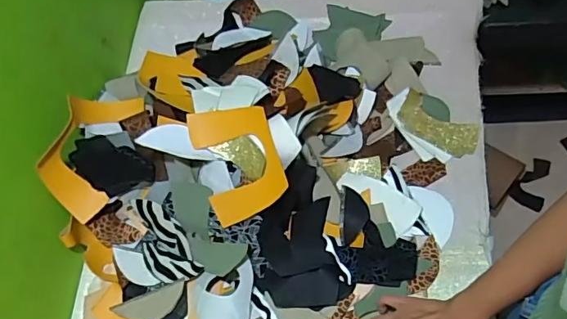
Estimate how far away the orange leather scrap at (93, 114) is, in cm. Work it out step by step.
Edges: (133, 98), (84, 224)
Physical size: about 19.5 cm
Size in the image = sqrt((133 - 84)^2 + (224 - 98)^2) = 135 px
Focal length: about 490 px
Depth = focal length * physical size / size in the image = 490 * 19.5 / 135 = 70.8 cm
